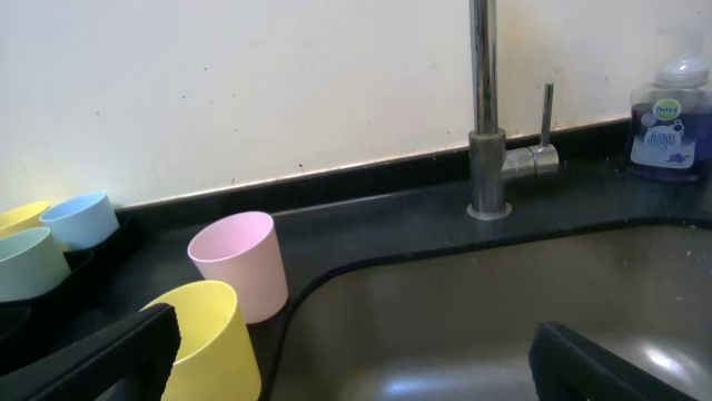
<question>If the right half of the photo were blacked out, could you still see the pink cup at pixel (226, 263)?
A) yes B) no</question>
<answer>A</answer>
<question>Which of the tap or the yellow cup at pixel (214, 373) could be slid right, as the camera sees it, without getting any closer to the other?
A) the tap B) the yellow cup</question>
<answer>A</answer>
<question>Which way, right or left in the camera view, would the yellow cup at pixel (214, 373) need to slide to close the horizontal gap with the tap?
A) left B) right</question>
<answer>B</answer>
